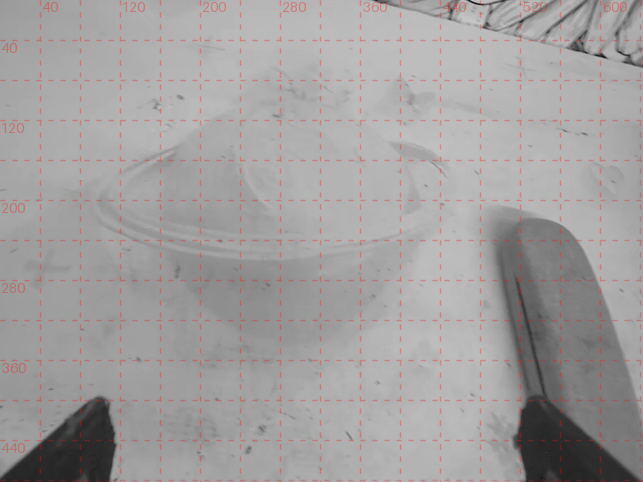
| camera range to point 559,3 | 17.3 inches |
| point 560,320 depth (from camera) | 10.8 inches |
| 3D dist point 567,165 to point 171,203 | 13.9 inches |
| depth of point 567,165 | 15.2 inches |
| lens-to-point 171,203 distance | 11.8 inches |
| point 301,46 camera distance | 15.3 inches |
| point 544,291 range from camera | 11.2 inches |
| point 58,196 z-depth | 11.3 inches |
